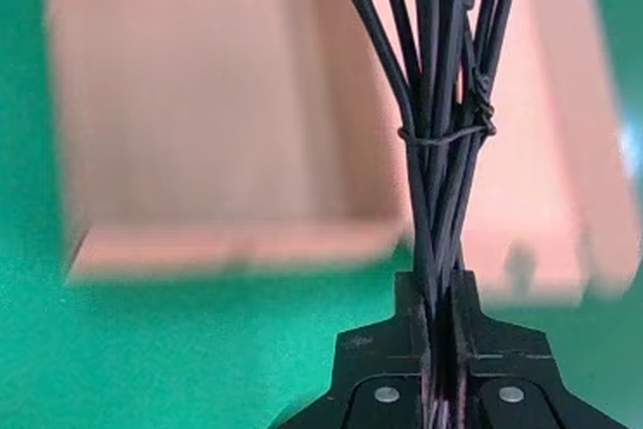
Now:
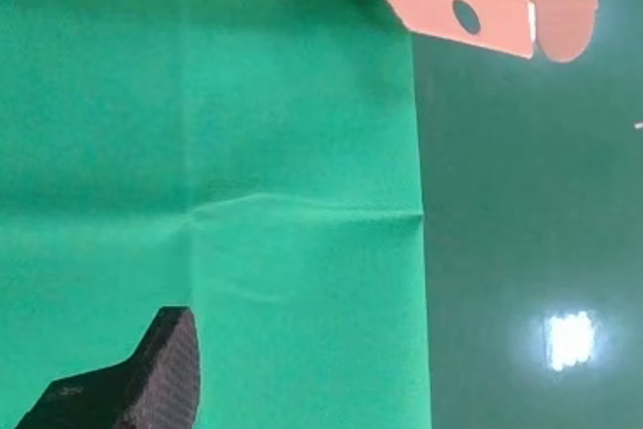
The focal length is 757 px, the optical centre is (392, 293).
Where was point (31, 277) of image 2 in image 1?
out of view
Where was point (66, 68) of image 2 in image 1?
[165, 380]
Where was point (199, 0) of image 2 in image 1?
[282, 294]
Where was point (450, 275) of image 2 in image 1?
out of view
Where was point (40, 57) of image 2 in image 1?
[142, 375]
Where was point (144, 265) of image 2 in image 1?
out of view
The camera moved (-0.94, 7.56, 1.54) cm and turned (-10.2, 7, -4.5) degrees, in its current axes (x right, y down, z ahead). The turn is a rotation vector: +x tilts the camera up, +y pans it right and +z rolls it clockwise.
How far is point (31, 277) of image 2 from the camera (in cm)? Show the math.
Match in image 1: out of view, so can't triangulate
Depth by eye ≈ 36.3 cm
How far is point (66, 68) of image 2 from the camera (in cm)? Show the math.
Match in image 1: (165, 380)
Lens distortion: small
Without the rotation = (165, 380) rotated by (10.2, -7, 4.5) degrees = (59, 223)
Shift in y = 223 - 68 = 155 px
Pixels from centre = 223 - 293 = -70 px
Depth = (focal length × move down - pixels from centre × move ahead) / shift = (757 × 7.56 - (-70) × 1.54) / 155 = (5722.92 - (-107.8)) / 155 = 5830.72 / 155 = 37.6 cm
